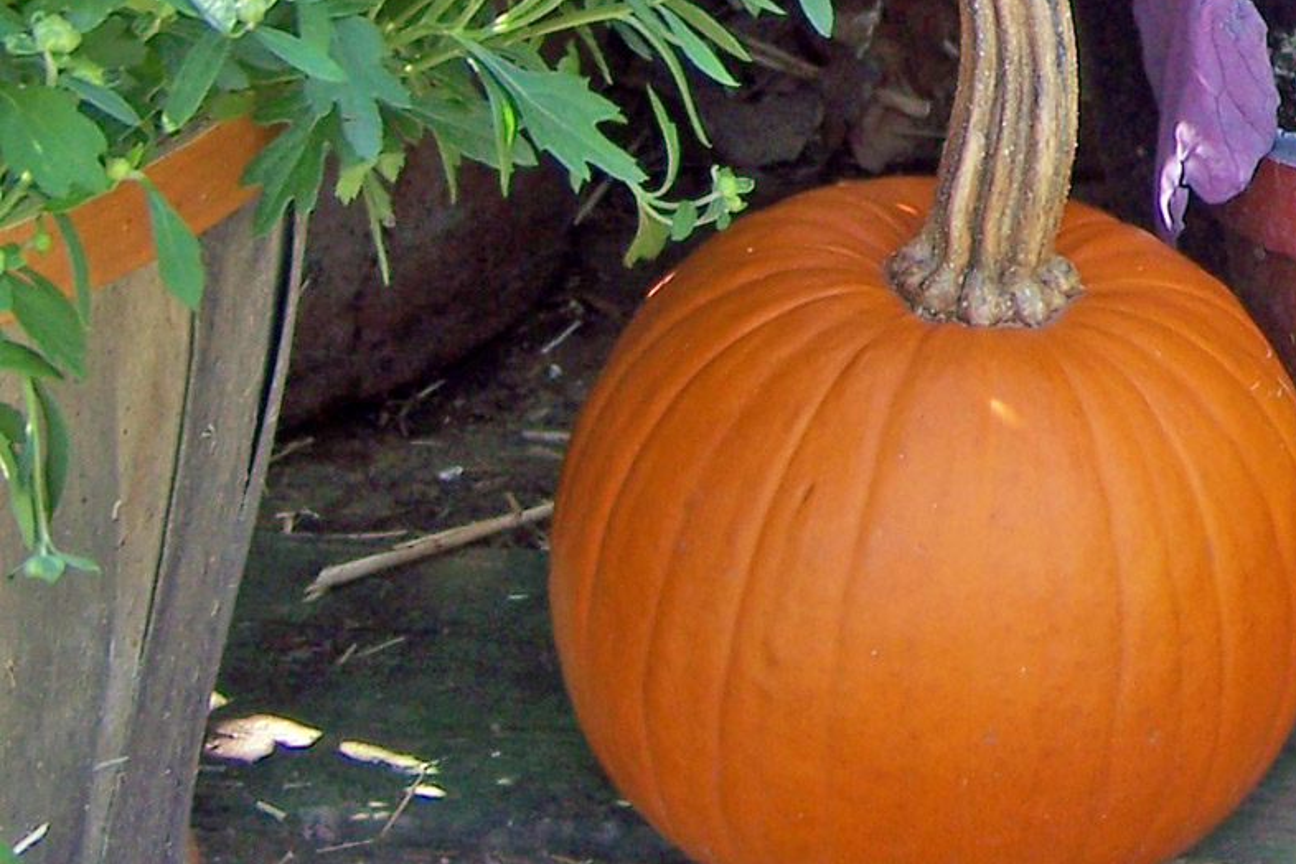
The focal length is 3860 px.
> depth of the pumpkin stem @ (995,88)
Use m.
0.888
> In this picture, how far from the camera is the green leaf @ (561,116)? Use m.
0.769
> How wide is the green leaf @ (561,116) where the fingers would close on it? Use m.
0.016
> How far from the camera would you say the orange pumpkin is? Use m.
0.856
